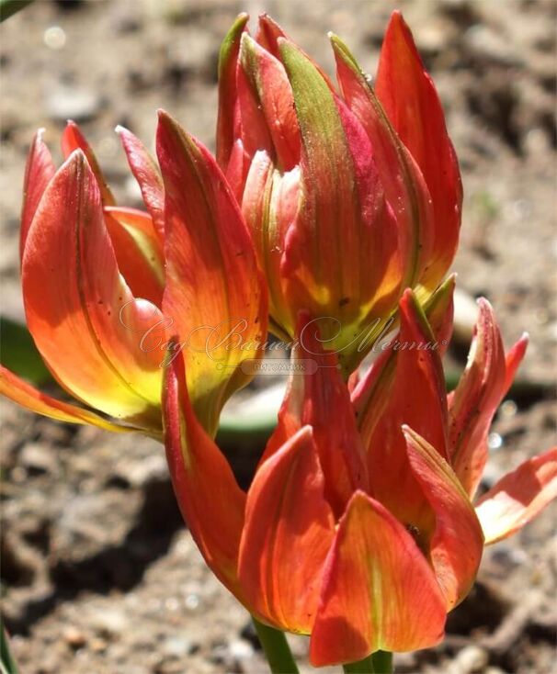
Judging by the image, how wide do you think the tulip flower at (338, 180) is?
32 millimetres

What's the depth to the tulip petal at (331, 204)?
263 millimetres

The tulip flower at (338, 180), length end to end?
50 millimetres

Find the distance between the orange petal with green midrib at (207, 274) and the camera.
267 millimetres

